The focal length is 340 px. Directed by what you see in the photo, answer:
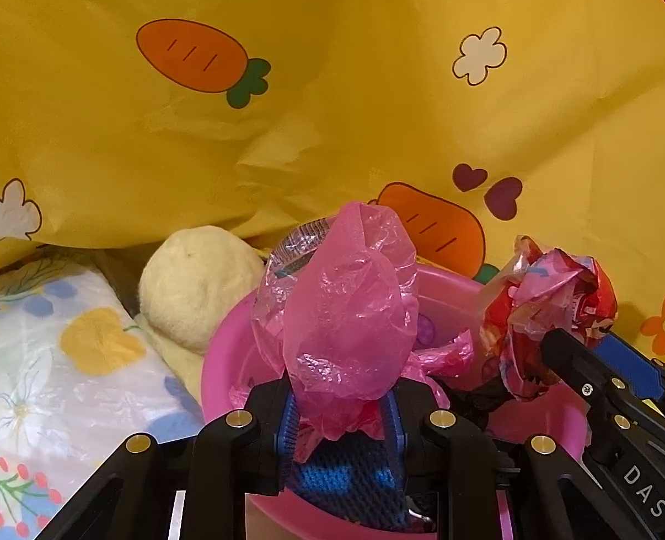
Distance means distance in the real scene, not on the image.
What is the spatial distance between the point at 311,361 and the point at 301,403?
16mm

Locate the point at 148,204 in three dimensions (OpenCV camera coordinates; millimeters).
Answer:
(-209, -75, 336)

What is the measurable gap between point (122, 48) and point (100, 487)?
15.03 inches

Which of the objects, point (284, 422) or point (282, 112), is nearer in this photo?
point (284, 422)

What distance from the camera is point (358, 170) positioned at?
41.0cm

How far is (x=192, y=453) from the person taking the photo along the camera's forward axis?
2.47 inches

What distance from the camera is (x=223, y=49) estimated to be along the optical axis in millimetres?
305

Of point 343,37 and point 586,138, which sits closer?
point 586,138

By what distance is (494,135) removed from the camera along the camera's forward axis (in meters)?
0.28

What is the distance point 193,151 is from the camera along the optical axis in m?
0.37

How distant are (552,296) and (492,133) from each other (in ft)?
0.72

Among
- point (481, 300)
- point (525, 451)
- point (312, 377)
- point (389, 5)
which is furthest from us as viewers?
point (389, 5)

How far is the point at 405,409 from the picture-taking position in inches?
3.20

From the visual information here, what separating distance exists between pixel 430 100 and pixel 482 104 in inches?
2.37

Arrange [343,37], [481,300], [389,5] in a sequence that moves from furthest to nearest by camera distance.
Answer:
[343,37]
[389,5]
[481,300]

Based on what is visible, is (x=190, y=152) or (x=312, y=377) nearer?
(x=312, y=377)

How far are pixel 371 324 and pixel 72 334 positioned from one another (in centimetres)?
27.3

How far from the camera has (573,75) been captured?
21.3 centimetres

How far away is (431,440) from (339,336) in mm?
34

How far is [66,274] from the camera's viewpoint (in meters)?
0.27

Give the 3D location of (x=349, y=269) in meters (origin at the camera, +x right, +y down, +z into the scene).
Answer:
(0.004, 0.000, 0.086)

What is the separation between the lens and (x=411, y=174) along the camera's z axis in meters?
0.35

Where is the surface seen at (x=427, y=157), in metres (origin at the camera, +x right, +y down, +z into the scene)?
(0.100, -0.120, 0.333)
